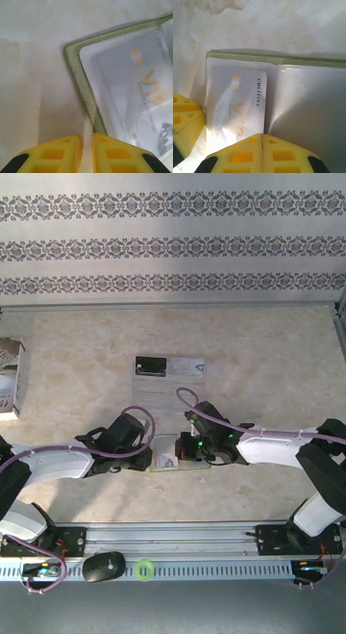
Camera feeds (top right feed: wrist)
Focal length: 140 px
Weighing the spot at pixel 310,11 against the silvery-white plastic card at 243,104 for camera distance, the nearer is the spot at pixel 310,11.
From the lens, the spot at pixel 330,116 is about 77 millimeters away.
The spot at pixel 188,149 appears at a camera distance of 121 millimeters.
The spot at pixel 291,54 has a depth from the camera of 88 millimeters.
The picture puts the spot at pixel 221,15 at a depth of 118 millimeters.
From where the picture was taken, the spot at pixel 186,58 is about 155 millimeters away.
As far as I can tell, the spot at pixel 328,139 is 78 millimeters from the camera.
